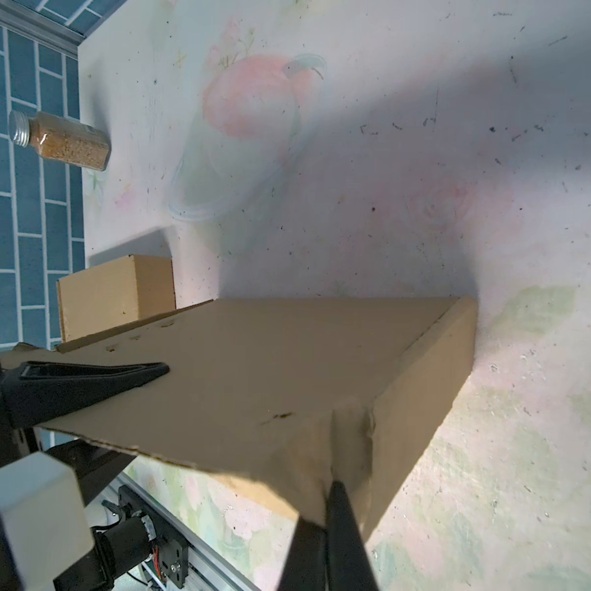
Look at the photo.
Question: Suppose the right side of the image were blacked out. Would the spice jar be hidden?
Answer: no

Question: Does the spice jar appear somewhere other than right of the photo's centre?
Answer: yes

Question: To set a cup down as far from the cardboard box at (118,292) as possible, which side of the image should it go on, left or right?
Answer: right

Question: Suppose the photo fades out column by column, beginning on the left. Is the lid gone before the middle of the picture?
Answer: yes

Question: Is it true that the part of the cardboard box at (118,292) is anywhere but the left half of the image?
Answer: no

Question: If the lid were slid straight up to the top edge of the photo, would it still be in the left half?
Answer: yes

